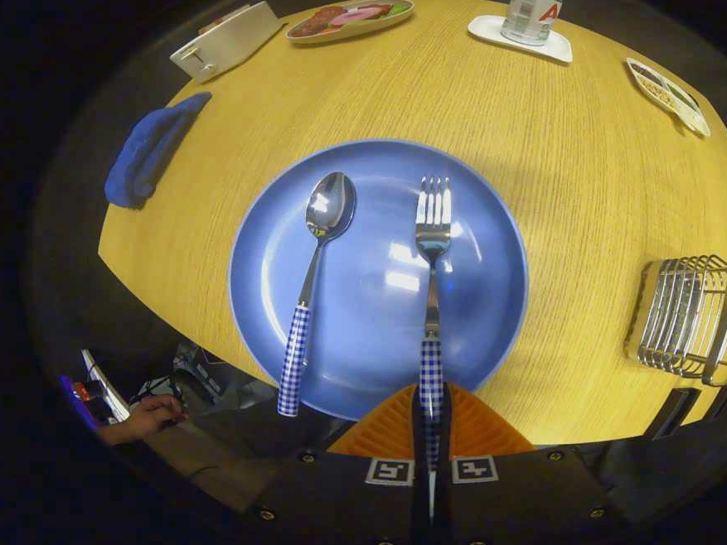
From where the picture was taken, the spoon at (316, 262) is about 19.3 cm away.
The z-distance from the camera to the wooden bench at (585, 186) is 15.5 cm.
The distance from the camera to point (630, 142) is 13.9 cm.
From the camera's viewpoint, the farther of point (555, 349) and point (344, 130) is point (344, 130).
